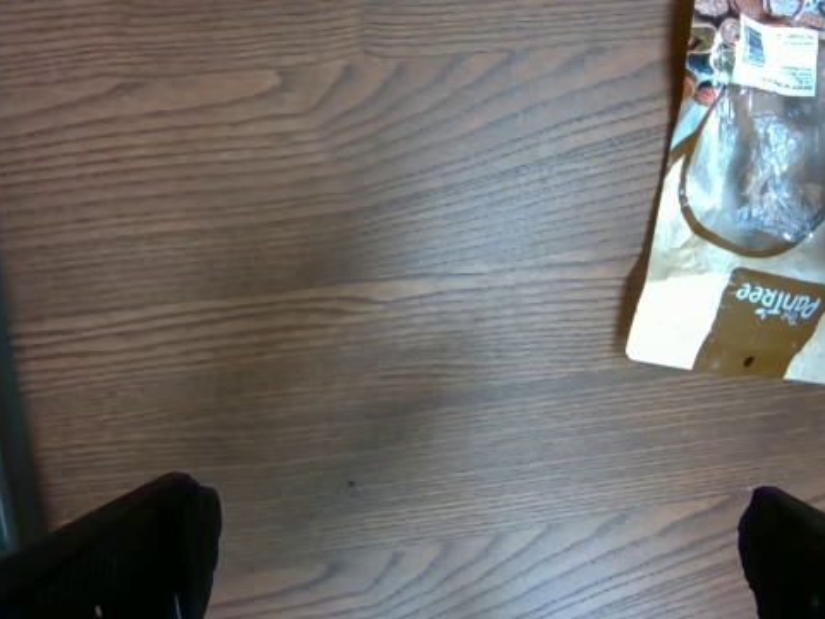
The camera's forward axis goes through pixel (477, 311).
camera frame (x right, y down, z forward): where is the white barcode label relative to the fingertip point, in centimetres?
(17.9, -18.8, 23.3)

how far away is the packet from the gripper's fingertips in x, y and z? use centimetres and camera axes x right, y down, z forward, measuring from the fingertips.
(19.7, -17.7, 23.2)

